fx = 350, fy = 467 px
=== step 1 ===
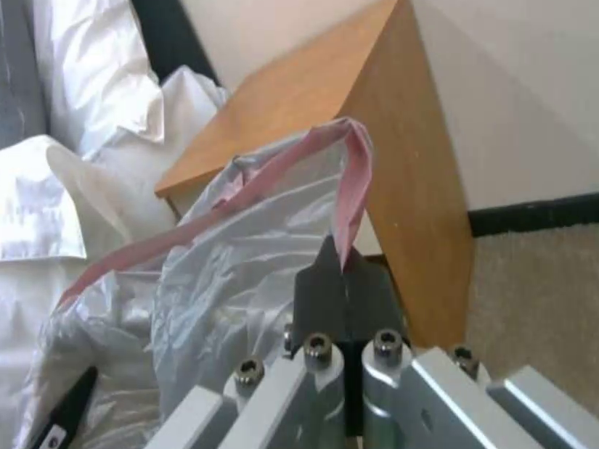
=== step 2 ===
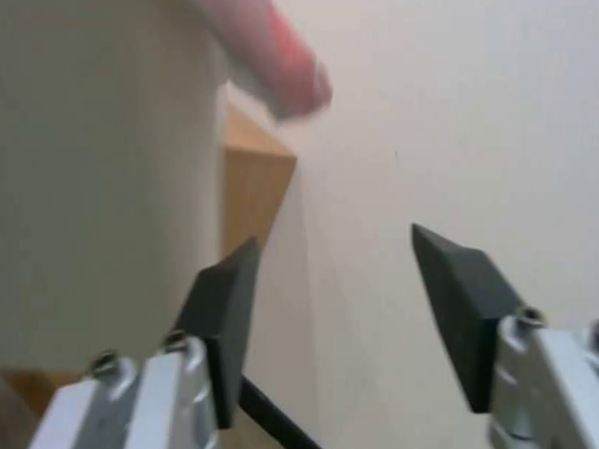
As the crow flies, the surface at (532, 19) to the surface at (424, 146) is 9.8 inches.
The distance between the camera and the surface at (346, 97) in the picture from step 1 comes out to 15.8 inches.
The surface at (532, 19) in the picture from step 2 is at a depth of 24.3 inches.
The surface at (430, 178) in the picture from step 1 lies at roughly 23.2 inches from the camera.
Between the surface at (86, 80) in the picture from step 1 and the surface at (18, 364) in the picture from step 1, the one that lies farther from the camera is the surface at (86, 80) in the picture from step 1.
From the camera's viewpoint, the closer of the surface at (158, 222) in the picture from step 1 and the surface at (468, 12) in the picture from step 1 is the surface at (468, 12) in the picture from step 1.
